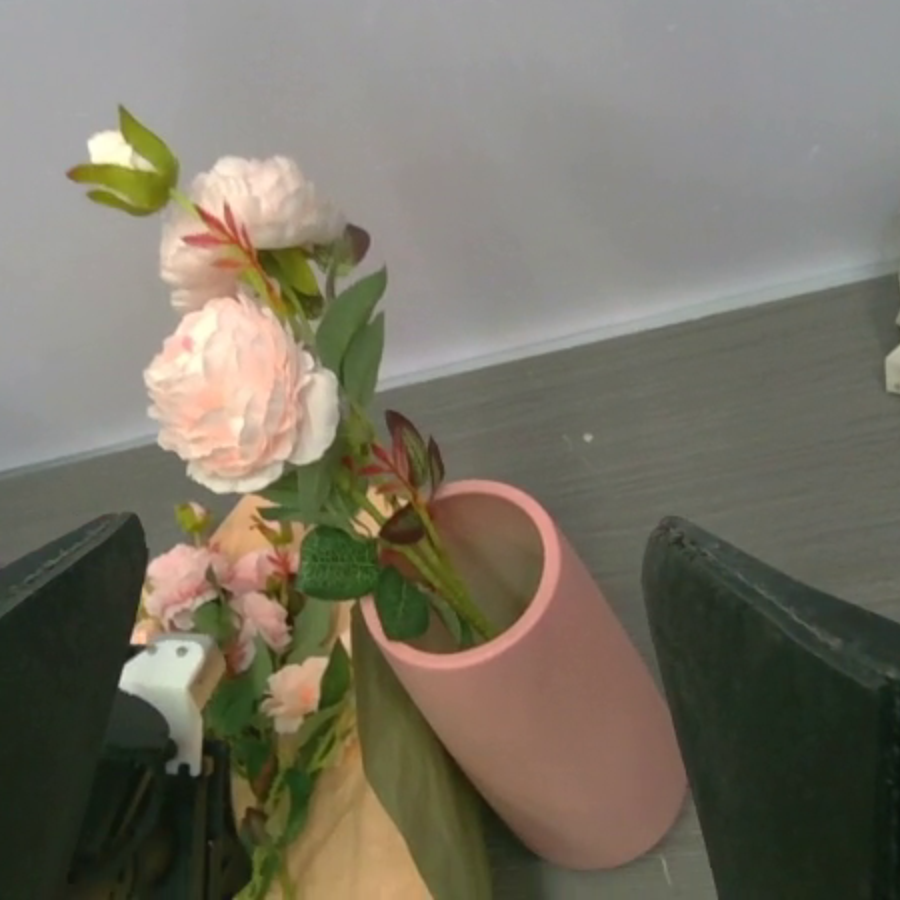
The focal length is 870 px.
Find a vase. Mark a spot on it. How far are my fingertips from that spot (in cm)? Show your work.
Where the fingertips would meet: pixel (386, 536), depth ~ 14.9 cm
Vase: pixel (569, 723), depth ~ 37.4 cm
Ahead = object depth - fingertip depth = 37.4 - 14.9 = 22.5 cm
Right of the fingertips ~ 7.5 cm
Down from the fingertips ~ 10.8 cm
Straight-line distance = sqrt(ahead**2 + right**2 + down**2) = sqrt(22.5**2 + 7.5**2 + 10.8**2) = 26.1 cm
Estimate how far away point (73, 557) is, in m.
0.120
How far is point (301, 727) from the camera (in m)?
0.609
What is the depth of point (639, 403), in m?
0.721
